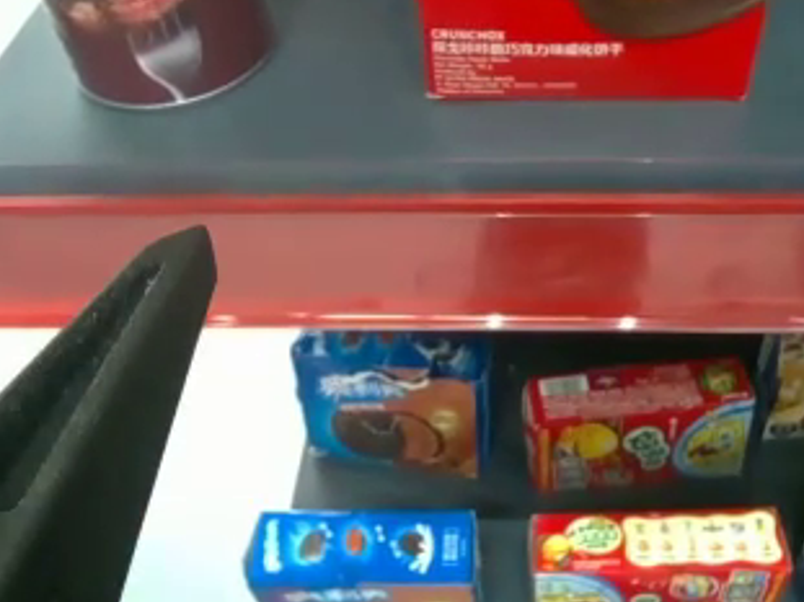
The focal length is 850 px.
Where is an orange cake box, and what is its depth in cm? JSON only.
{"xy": [634, 569], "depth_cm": 49.5}
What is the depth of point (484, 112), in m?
0.252
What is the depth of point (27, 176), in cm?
24.4
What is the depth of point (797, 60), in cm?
26.2
